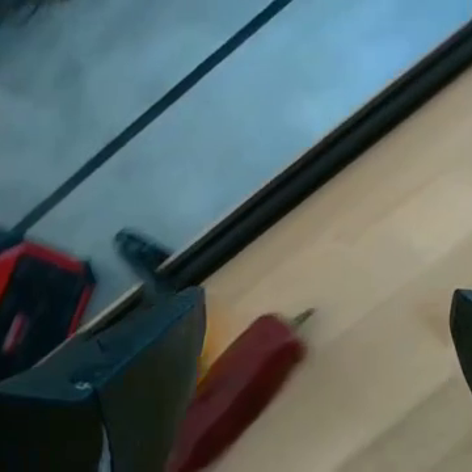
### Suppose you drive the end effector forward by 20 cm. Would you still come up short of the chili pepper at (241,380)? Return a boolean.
false

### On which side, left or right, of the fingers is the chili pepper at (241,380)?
left

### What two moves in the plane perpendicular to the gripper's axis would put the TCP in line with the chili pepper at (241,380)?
left: 3.6 cm / down: 11.0 cm

